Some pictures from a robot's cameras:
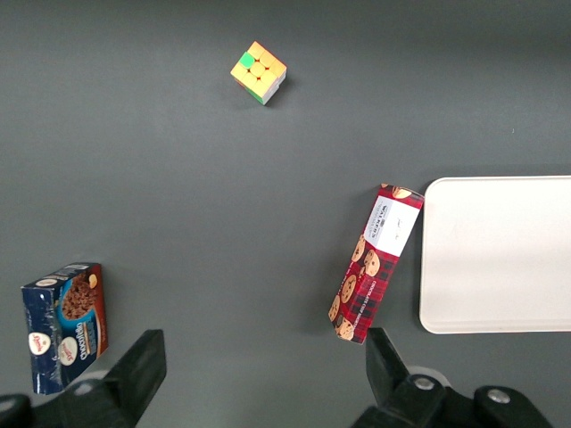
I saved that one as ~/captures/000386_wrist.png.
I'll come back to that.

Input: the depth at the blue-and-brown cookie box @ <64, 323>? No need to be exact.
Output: 49cm
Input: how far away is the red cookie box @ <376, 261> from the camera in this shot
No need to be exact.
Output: 48cm
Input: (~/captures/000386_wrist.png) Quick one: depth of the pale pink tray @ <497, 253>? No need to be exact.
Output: 57cm
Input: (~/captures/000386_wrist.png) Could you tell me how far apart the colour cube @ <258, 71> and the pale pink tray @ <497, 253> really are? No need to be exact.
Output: 48cm
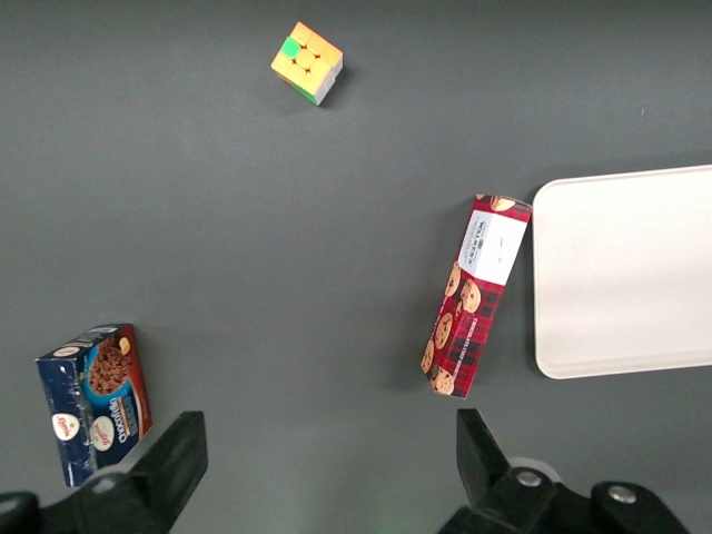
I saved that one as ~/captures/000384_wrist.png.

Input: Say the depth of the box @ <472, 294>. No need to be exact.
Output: 48cm
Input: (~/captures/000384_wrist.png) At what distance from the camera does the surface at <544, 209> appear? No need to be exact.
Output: 54cm
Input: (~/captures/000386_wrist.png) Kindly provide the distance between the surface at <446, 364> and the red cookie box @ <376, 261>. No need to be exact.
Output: 27cm
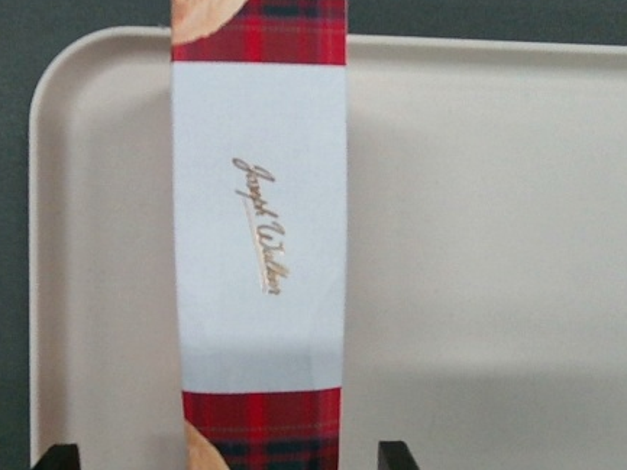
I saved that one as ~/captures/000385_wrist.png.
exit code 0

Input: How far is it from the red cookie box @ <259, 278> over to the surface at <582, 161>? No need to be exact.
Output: 16cm
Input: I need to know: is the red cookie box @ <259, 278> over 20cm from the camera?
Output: no
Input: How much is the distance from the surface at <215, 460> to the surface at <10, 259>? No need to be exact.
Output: 12cm
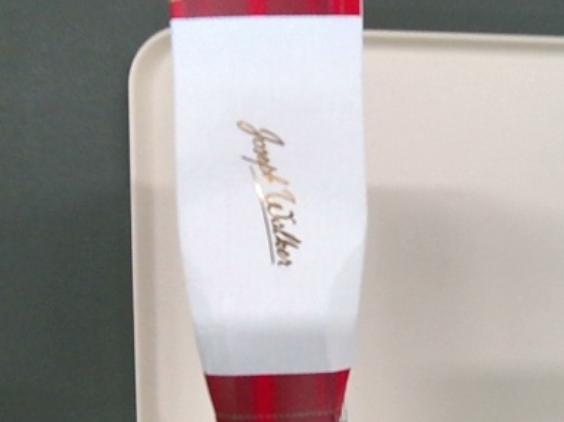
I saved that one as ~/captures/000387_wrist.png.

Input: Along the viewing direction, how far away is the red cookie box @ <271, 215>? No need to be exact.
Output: 11cm
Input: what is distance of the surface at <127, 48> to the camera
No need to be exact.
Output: 36cm
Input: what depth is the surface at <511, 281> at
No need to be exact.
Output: 36cm
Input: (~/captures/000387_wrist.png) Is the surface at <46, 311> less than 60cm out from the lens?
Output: yes
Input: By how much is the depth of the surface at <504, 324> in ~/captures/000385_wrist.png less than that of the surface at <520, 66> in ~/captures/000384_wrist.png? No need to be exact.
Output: 29cm
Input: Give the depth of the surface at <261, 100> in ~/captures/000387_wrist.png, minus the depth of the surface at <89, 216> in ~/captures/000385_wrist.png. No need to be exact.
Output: -9cm
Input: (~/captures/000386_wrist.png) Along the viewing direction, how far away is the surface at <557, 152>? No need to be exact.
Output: 55cm
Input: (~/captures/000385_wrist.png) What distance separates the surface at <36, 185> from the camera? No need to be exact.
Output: 18cm
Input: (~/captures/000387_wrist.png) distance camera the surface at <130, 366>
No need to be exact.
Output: 36cm
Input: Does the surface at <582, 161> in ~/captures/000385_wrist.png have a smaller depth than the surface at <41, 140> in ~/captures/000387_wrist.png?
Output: yes
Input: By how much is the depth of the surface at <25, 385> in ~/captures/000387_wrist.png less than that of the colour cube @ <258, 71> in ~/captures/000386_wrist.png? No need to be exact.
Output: 12cm
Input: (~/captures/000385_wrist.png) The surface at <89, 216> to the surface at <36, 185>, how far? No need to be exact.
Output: 2cm
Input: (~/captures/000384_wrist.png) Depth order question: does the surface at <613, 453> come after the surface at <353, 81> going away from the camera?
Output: yes
